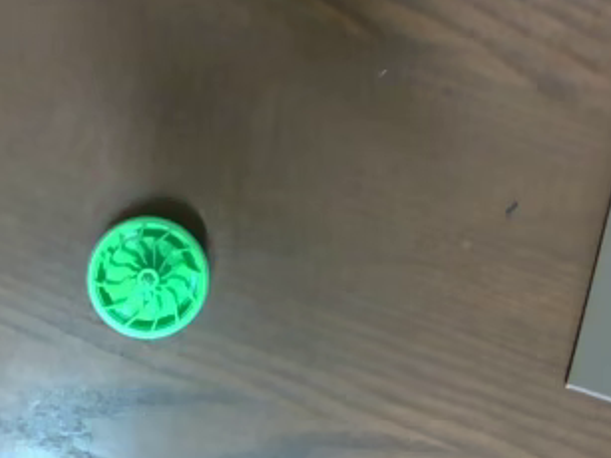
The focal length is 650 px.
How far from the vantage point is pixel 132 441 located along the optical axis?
288 mm

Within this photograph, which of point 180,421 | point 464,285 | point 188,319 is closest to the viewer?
point 188,319

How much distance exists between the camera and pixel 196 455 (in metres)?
0.295

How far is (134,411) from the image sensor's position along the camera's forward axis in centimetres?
28.9

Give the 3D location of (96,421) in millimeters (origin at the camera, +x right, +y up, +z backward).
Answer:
(-97, -89, -285)

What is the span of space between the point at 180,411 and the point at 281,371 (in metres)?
0.051

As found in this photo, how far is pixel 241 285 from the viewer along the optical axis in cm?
30.2

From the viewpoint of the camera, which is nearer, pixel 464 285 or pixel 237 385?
pixel 237 385

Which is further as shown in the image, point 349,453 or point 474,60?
point 474,60

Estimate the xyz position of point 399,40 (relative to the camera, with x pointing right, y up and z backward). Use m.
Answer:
(0.043, 0.090, -0.324)

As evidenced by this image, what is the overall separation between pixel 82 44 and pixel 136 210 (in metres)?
0.079

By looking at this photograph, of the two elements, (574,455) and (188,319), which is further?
(574,455)

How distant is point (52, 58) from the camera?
0.939 ft

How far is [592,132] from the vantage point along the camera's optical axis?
345 millimetres

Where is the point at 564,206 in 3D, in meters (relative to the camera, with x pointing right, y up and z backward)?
(0.127, 0.011, -0.341)

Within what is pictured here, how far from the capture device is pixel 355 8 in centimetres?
31.9

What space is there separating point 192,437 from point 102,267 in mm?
93

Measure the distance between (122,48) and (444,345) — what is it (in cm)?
20.8

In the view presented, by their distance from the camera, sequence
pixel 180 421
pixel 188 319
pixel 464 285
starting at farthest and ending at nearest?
pixel 464 285, pixel 180 421, pixel 188 319

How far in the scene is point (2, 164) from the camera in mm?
279

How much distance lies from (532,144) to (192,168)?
0.553 feet

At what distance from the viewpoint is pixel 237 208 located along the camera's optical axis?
303 millimetres
